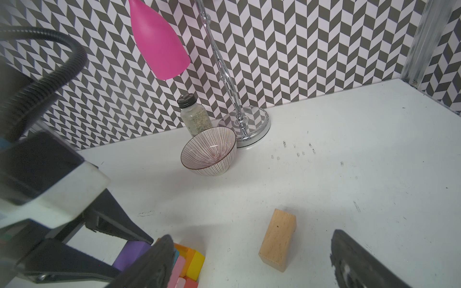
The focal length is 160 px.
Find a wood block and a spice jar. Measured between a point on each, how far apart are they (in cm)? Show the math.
Wood block: pixel (282, 225), depth ~ 20.5 cm
Spice jar: pixel (194, 115), depth ~ 37.0 cm
Gap in the image plane ~ 23.5 cm
Depth gap = 37.0 - 20.5 = 16.5 cm
Straight-line distance = sqrt(gap in the image plane**2 + depth gap**2) = sqrt(23.5**2 + 16.5**2) = 28.7 cm
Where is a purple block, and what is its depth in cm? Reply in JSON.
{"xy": [135, 248], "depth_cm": 17.5}
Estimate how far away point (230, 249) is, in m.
0.23
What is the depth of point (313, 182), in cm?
27.1
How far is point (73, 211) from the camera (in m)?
0.09
